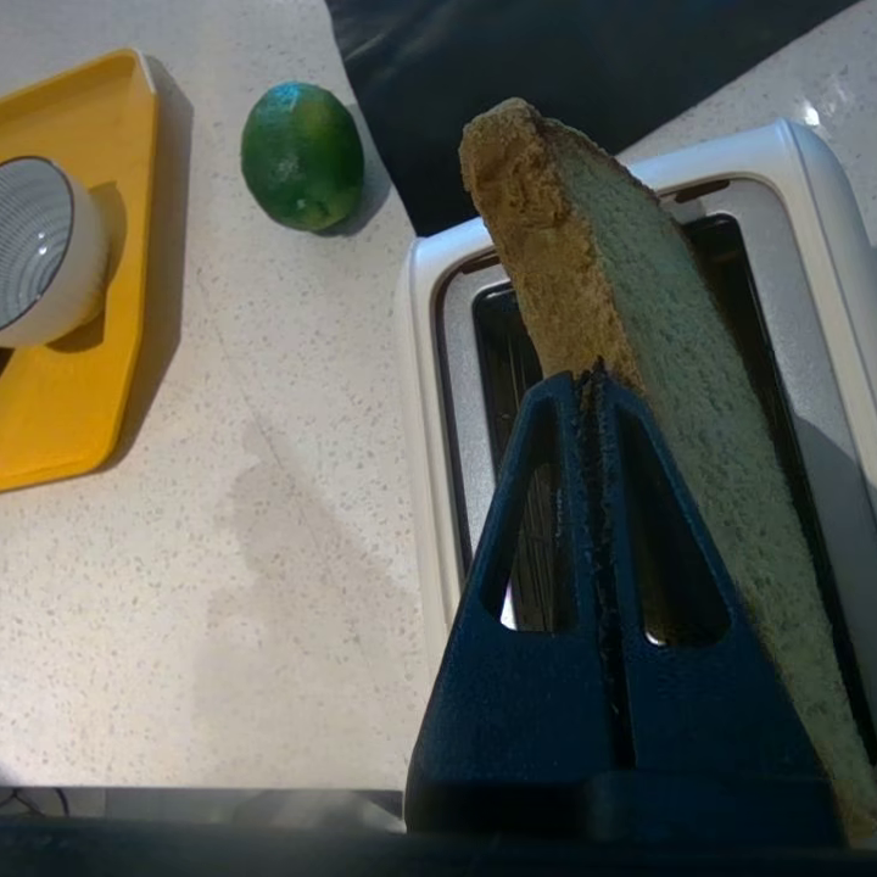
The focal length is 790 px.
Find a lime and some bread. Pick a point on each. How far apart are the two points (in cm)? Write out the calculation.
Lime: pixel (299, 132), depth: about 41.0 cm
Bread: pixel (618, 308), depth: about 12.4 cm
Difference in the image plane: about 18.7 cm
Depth difference = 41.0 - 12.4 = 28.6 cm
Straight-line distance = sqrt(difference in the image plane^2 + depth difference^2) = sqrt(18.7^2 + 28.6^2) = 34.2 cm
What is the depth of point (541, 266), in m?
0.130
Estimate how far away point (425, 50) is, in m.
0.463
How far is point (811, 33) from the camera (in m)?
0.381
